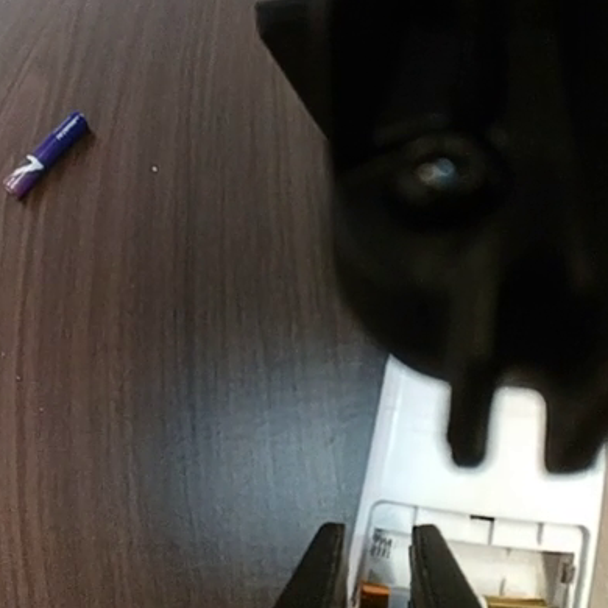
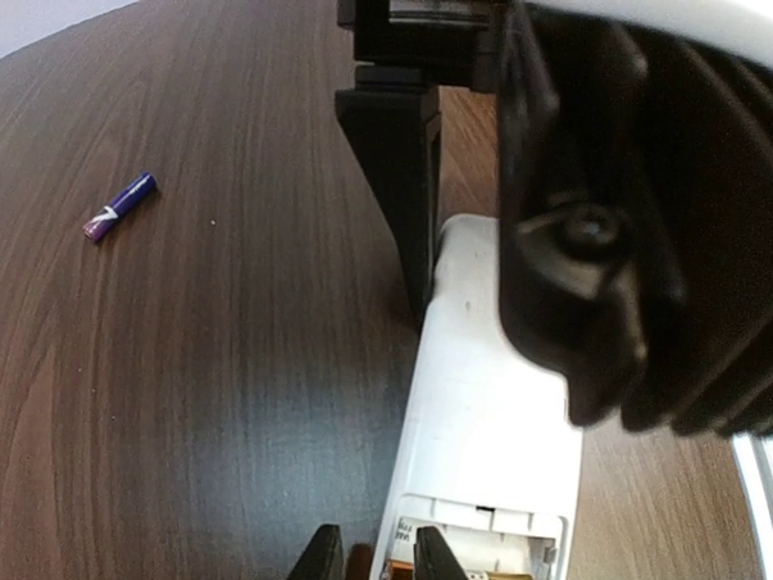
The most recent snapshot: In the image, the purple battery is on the left.
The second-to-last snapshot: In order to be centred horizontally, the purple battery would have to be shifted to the right.
